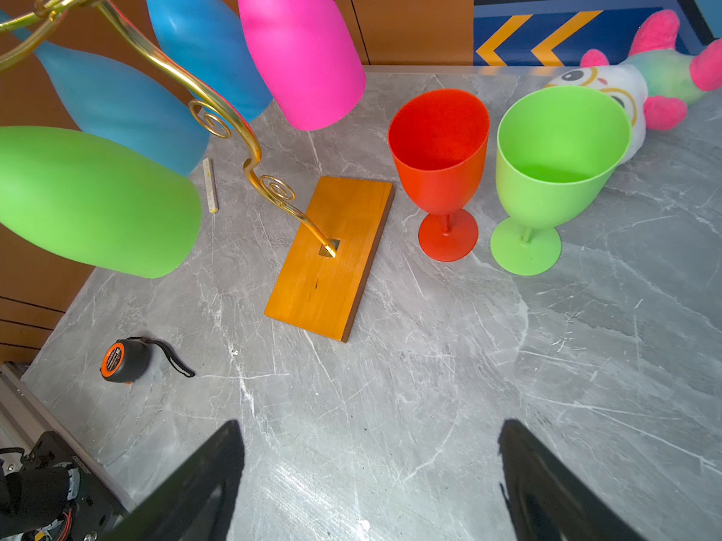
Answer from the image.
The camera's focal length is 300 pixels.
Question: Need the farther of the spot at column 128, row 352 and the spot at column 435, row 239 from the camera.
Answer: the spot at column 128, row 352

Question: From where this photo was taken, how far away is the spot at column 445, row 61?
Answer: 524 mm

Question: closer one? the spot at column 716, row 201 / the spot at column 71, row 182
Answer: the spot at column 71, row 182

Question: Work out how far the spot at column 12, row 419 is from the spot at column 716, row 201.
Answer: 1000 mm

